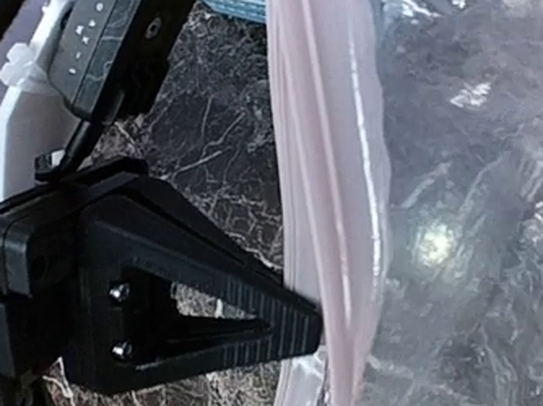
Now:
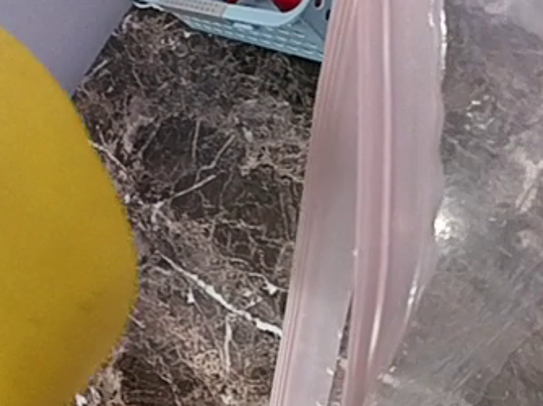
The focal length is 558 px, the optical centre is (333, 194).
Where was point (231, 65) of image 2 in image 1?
[248, 46]
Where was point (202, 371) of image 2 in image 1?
hidden
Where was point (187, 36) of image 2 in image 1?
[208, 17]
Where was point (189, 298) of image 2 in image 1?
hidden
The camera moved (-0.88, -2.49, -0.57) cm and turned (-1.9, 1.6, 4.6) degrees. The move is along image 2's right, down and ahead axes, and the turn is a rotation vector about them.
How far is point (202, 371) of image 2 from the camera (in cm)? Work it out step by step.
Match in image 1: hidden, so can't triangulate
Depth ≈ 36.9 cm
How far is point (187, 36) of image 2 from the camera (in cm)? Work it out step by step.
Match in image 1: (208, 17)
Lens distortion: too large to triangulate
Depth ≈ 49.5 cm
